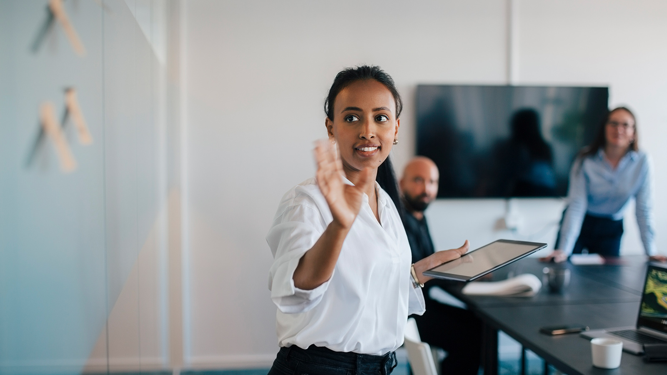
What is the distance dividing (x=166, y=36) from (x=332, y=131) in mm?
2415

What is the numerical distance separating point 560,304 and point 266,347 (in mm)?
2228

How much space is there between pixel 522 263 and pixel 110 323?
2.37 metres

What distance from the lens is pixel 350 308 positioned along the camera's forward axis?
3.51ft

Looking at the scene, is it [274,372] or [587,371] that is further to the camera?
[587,371]

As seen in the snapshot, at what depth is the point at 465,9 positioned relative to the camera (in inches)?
148

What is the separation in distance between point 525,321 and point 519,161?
7.02 feet

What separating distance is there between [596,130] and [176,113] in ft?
10.2

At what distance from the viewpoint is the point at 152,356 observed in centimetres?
230

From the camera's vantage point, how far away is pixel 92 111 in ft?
3.54

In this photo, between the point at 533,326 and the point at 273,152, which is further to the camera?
the point at 273,152

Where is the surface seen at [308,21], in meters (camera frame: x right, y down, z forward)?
(-0.18, -1.20, 3.66)

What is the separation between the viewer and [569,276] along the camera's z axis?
2.51m

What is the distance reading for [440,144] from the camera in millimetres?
3799

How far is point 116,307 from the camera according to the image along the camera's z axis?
4.58 feet

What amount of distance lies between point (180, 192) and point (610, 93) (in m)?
3.35

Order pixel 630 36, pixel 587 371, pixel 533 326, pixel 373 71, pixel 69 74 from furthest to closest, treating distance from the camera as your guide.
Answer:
pixel 630 36 → pixel 533 326 → pixel 587 371 → pixel 373 71 → pixel 69 74

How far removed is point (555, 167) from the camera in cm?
388

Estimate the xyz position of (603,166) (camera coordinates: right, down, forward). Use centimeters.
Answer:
(173, -13, 324)

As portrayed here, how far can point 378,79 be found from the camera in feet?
3.70

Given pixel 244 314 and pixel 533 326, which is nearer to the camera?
pixel 533 326

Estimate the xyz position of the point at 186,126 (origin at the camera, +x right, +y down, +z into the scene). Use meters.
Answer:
(-1.05, -0.43, 3.61)

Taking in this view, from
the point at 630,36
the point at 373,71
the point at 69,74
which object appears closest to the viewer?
the point at 69,74
